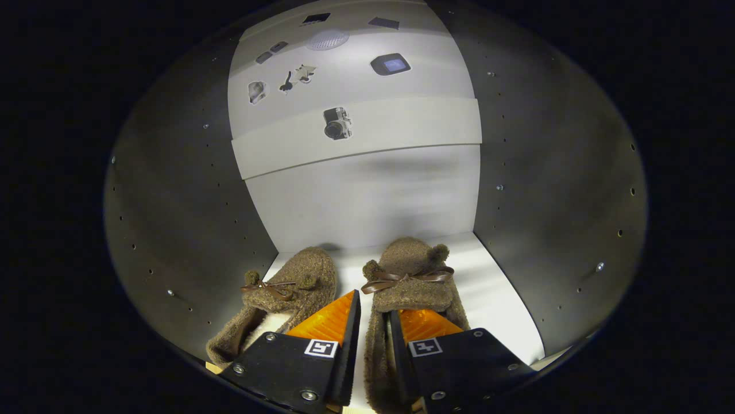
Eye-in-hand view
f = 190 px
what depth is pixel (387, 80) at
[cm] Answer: About 16.5 centimetres
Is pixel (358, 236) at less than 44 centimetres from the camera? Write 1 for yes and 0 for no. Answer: 1
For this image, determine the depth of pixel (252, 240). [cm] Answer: About 22.9 centimetres
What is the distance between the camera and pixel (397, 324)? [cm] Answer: About 9.1 centimetres
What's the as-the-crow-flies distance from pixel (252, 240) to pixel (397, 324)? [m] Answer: About 0.234 metres
